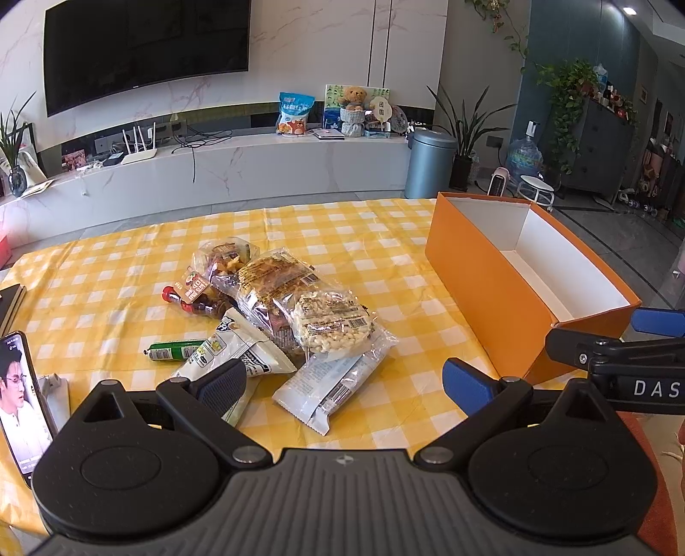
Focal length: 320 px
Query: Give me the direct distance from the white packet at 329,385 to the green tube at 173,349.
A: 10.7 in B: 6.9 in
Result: B: 6.9 in
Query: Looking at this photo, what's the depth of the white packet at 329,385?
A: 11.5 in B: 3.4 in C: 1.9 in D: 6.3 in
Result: A: 11.5 in
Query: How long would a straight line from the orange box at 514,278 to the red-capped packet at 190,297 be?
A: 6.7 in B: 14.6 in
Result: B: 14.6 in
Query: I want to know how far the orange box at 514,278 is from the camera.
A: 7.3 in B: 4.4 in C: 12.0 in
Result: C: 12.0 in
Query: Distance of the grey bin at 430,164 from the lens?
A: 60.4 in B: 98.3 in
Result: A: 60.4 in
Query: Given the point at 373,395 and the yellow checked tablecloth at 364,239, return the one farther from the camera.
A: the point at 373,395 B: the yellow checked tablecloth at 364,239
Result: B: the yellow checked tablecloth at 364,239
